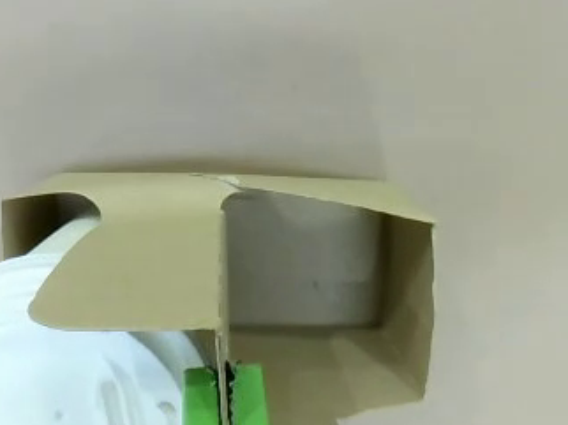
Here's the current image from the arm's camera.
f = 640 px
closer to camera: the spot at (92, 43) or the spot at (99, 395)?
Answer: The closer one is the spot at (99, 395).
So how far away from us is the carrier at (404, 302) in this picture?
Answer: Approximately 33 cm.
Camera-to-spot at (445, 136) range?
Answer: 34 cm.
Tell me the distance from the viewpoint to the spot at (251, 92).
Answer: About 33 cm.
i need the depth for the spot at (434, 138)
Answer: It's roughly 34 cm from the lens.
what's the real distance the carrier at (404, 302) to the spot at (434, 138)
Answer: roughly 9 cm
